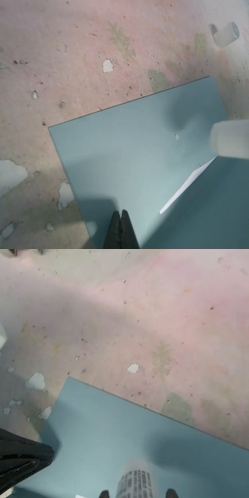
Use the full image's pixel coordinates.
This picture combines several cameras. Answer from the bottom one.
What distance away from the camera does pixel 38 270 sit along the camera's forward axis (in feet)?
0.84

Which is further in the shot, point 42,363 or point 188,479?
point 42,363

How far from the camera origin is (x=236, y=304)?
21.8 cm

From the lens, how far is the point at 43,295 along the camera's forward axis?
245 mm

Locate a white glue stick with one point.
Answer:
(136, 496)

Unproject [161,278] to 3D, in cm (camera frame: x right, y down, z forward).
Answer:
(4.4, -10.1, 23.7)

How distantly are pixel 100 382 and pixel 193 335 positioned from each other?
107 millimetres

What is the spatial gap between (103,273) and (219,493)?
24.6 centimetres

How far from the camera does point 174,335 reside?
0.21m

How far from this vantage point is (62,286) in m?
0.25

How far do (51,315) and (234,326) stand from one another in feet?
0.65

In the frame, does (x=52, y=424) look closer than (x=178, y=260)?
Yes

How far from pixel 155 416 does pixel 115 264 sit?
0.574 ft

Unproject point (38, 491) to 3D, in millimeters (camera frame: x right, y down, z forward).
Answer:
(-76, 99, 179)

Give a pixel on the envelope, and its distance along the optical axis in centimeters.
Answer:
[201,461], 17.3 centimeters

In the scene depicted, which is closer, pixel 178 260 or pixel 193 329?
pixel 193 329

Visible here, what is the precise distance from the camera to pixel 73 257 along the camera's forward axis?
0.26 m

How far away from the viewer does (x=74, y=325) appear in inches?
9.02

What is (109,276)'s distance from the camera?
245mm
